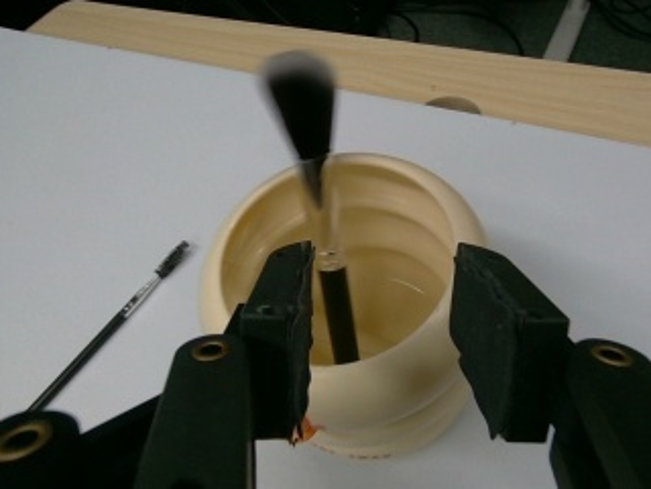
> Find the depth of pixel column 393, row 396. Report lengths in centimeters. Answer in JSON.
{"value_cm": 12.5}
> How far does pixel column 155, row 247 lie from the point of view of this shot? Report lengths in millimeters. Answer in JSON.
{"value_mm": 292}
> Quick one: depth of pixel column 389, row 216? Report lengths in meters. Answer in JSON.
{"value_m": 0.181}
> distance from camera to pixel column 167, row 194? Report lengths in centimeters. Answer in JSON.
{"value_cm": 31.6}
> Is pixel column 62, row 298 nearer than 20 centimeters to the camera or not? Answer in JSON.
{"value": false}
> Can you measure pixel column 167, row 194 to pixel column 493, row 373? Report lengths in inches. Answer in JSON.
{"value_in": 11.2}
